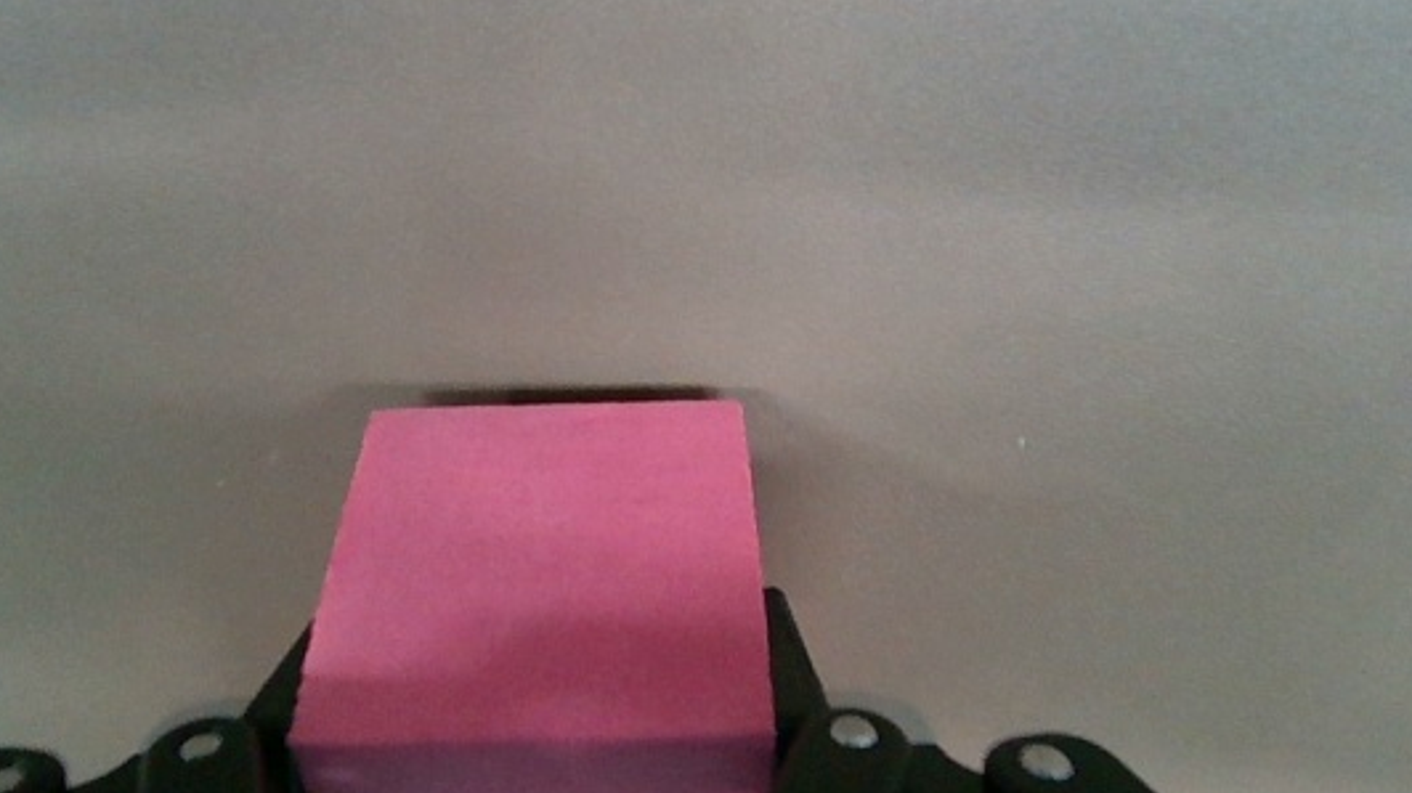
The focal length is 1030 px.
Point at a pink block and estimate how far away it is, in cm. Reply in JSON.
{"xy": [540, 685], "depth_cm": 11.5}
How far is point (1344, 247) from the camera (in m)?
0.158
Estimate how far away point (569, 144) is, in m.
0.160
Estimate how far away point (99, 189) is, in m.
0.169
